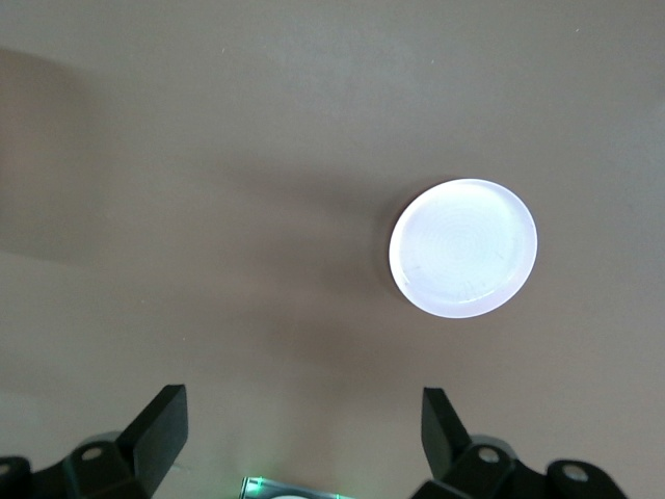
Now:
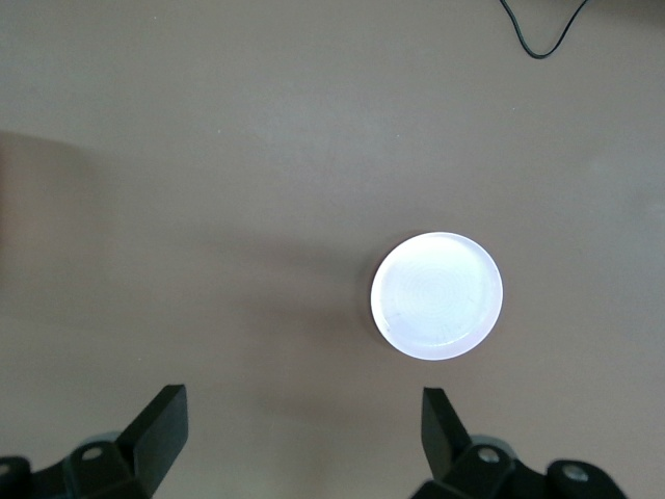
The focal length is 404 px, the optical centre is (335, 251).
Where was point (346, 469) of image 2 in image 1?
[354, 419]
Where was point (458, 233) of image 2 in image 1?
[493, 181]
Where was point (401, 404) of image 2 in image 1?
[415, 361]
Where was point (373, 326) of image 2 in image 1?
[390, 280]
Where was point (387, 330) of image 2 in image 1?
[404, 284]
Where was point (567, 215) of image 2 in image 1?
[623, 165]
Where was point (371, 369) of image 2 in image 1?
[385, 323]
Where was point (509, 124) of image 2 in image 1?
[568, 50]
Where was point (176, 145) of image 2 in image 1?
[174, 65]
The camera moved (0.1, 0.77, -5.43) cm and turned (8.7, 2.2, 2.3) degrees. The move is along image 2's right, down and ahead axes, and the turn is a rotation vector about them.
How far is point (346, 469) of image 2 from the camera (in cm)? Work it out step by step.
In image 1: (354, 419)
Lens distortion: small
Without the rotation = (354, 419) rotated by (-8.7, -2.2, -2.3) degrees = (348, 495)
Disparity in y = 495 - 469 = 26 px
Pixels from centre = 495 - 251 = 244 px
Depth = (focal length * move down - pixels from centre * move ahead) / disparity = (404 * 0.77 - 244 * (-5.43)) / 26 = (311.08 - (-1324.92)) / 26 = 1636 / 26 = 62.9 cm
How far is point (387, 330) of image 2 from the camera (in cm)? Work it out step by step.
In image 1: (404, 284)
Lens distortion: small
Without the rotation = (404, 284) rotated by (-8.7, -2.2, -2.3) degrees = (392, 344)
Disparity in y = 344 - 330 = 14 px
Pixels from centre = 344 - 251 = 93 px
Depth = (focal length * move down - pixels from centre * move ahead) / disparity = (404 * 0.77 - 93 * (-5.43)) / 14 = (311.08 - (-504.99)) / 14 = 816.07 / 14 = 58.3 cm
